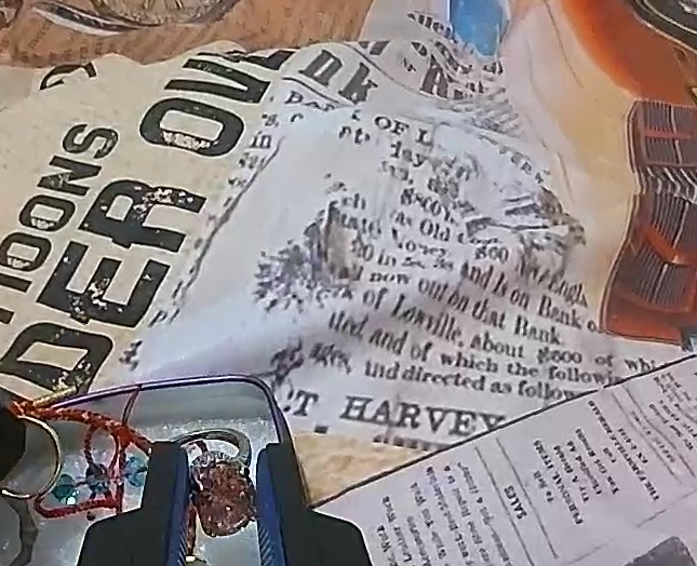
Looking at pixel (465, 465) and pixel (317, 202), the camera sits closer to pixel (465, 465).
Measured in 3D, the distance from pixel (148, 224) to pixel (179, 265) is 2.4 centimetres.
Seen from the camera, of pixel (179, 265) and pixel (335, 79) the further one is pixel (335, 79).
